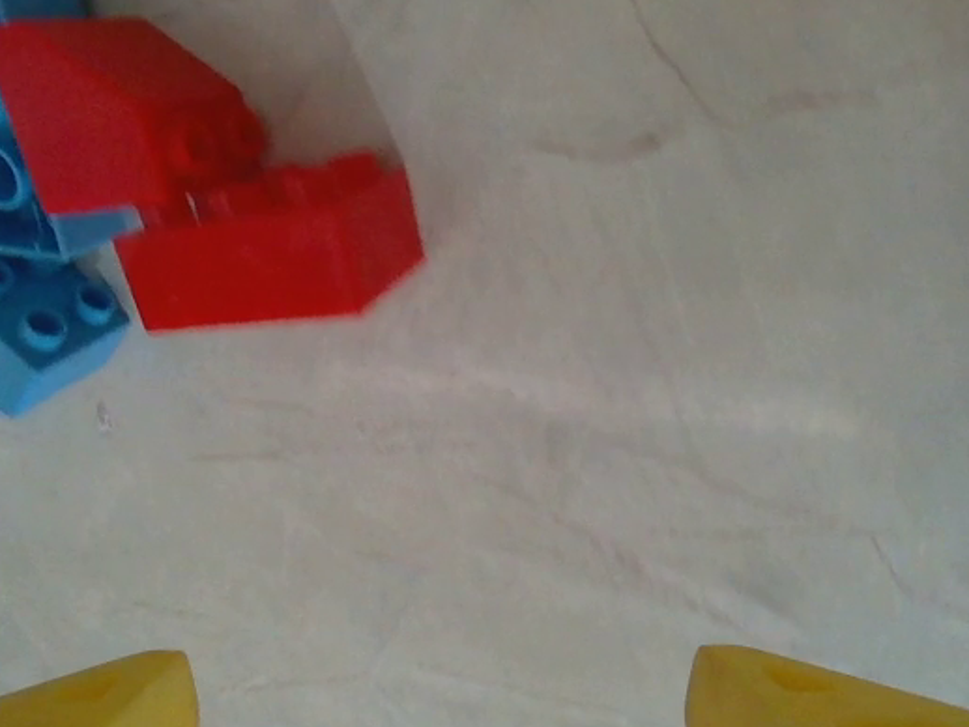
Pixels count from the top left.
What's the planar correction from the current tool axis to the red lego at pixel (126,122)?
5.2 centimetres left, then 6.2 centimetres up
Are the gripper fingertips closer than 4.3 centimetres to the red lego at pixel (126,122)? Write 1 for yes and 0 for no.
0
